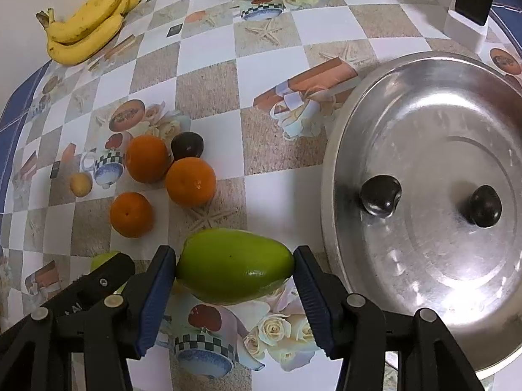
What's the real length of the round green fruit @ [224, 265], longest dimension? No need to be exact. 51 millimetres
